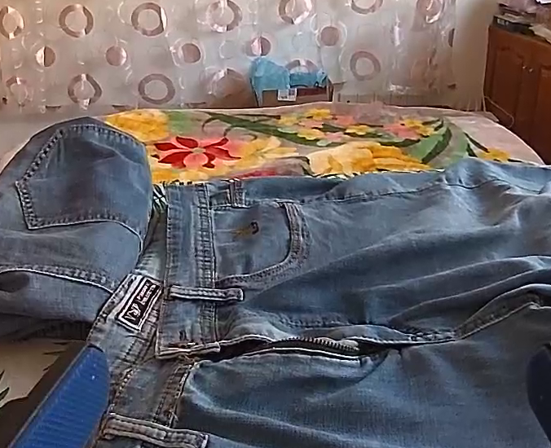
The camera sees pixel (x=223, y=133) at a depth of 1.35 metres.
Relative to the camera, pixel (x=78, y=107) is deeper than pixel (x=394, y=202) by 1.62 metres.
Measured in 3D, the distance from pixel (x=77, y=32) to pixel (x=223, y=133) is 1.05 metres.
Straight-line distance, pixel (x=78, y=107) to pixel (x=394, y=202): 1.95 metres.
Between pixel (x=538, y=81) and pixel (x=361, y=19), the distance is 0.81 metres.
